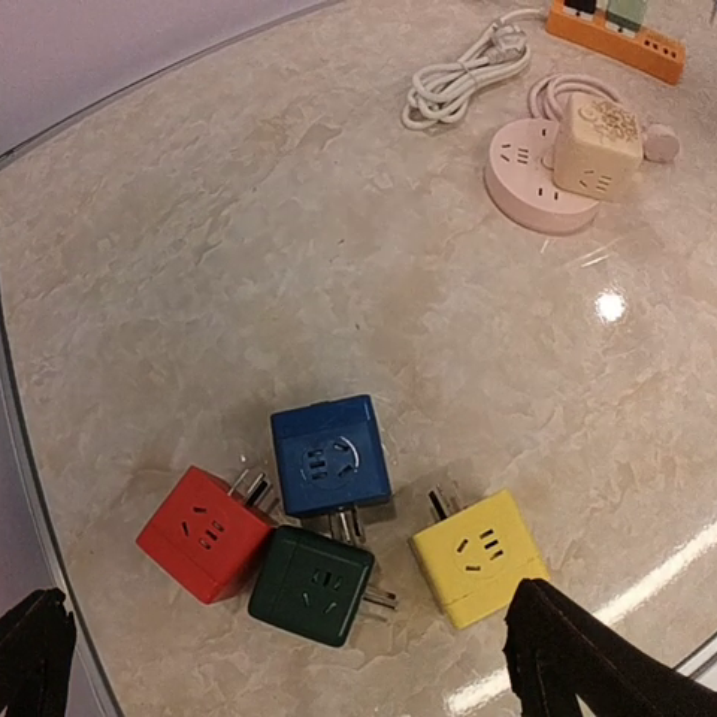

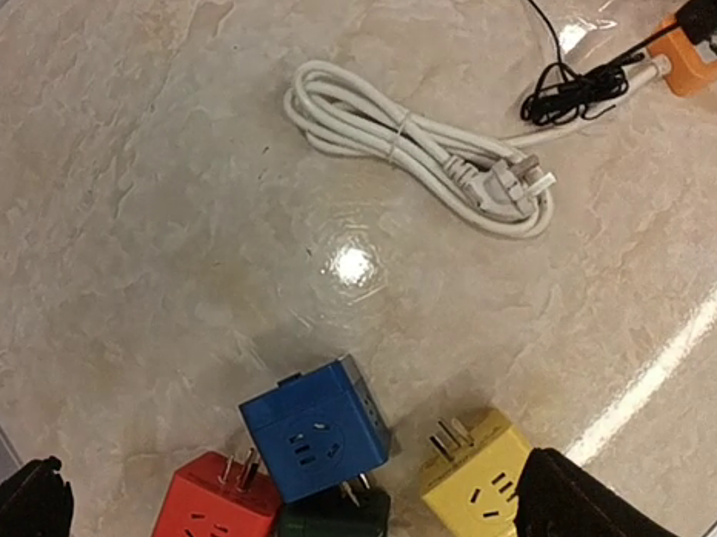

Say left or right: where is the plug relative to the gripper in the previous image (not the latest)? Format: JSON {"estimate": "left"}
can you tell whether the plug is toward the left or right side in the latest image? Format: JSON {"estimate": "left"}
